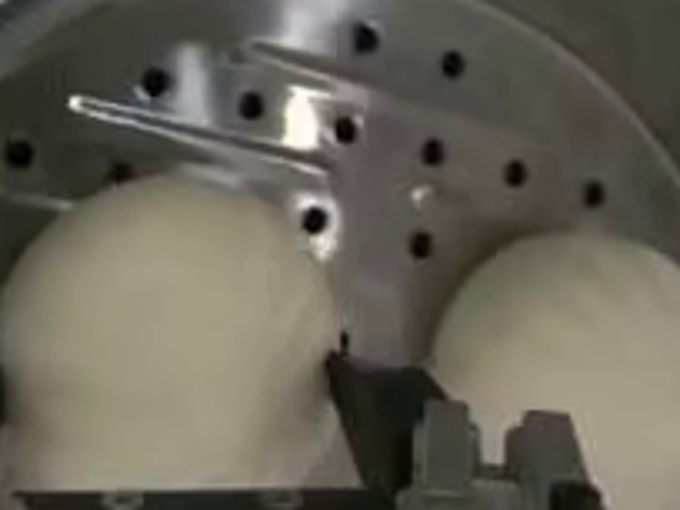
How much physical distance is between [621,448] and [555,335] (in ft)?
0.091

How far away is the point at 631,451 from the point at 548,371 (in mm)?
24

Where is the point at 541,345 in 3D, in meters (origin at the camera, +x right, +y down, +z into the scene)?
(0.044, 0.020, 0.268)

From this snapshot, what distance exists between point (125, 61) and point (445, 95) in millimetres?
82

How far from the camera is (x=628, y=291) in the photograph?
0.896ft

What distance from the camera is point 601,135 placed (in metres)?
0.297

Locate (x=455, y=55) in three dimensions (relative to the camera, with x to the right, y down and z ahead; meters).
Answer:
(0.027, -0.050, 0.279)

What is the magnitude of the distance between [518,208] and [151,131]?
3.89 inches

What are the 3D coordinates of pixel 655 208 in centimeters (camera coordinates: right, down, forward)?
(7.9, -1.3, 30.6)

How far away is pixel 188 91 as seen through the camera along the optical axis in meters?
0.250

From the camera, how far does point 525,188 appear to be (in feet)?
0.961

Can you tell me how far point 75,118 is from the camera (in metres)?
0.239

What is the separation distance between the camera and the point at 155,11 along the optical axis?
241mm

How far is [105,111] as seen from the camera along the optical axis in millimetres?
242

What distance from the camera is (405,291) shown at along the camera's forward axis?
11.21 inches

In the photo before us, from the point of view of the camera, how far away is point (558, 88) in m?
0.290
